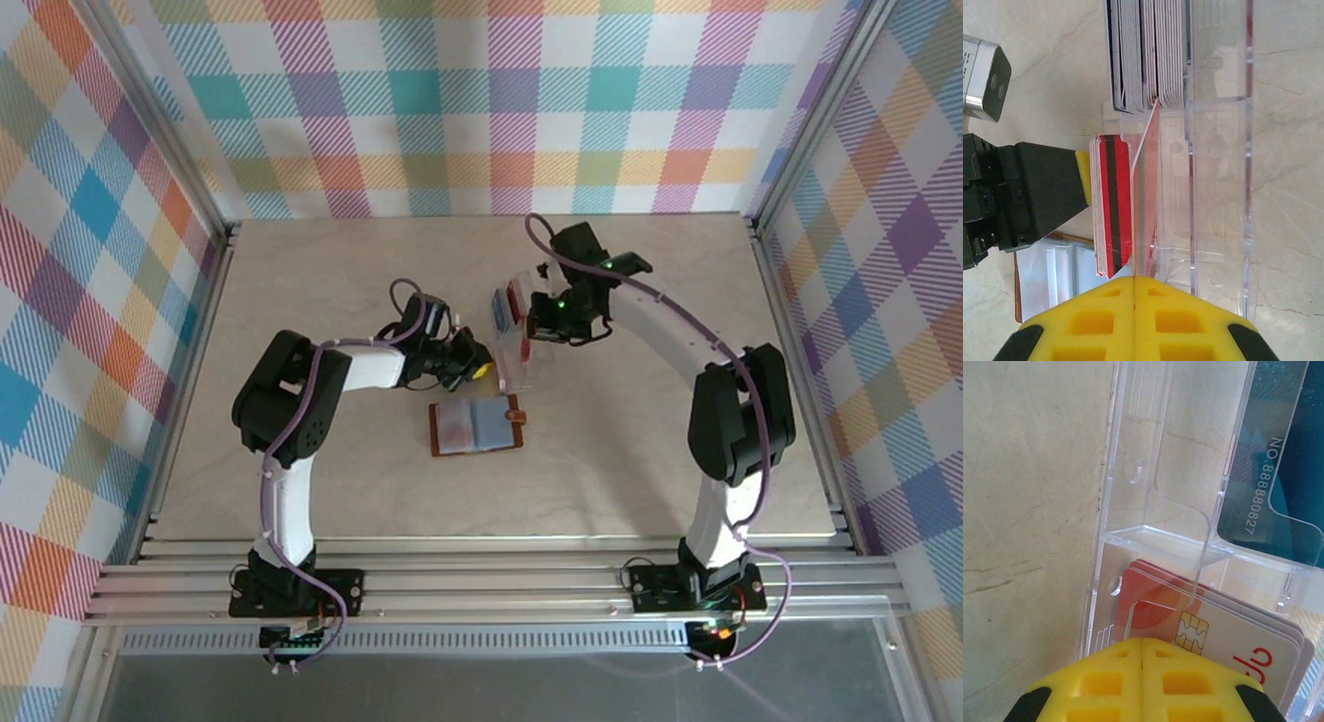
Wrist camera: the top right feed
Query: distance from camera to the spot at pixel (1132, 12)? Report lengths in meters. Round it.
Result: It's about 0.13 m away.
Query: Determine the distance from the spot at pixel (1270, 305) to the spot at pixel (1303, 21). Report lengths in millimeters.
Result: I get 176 mm.
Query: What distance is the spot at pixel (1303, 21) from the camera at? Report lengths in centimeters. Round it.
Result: The spot at pixel (1303, 21) sits about 17 cm away.
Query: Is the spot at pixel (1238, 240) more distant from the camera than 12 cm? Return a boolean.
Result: true
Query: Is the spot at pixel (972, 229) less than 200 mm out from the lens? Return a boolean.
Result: true
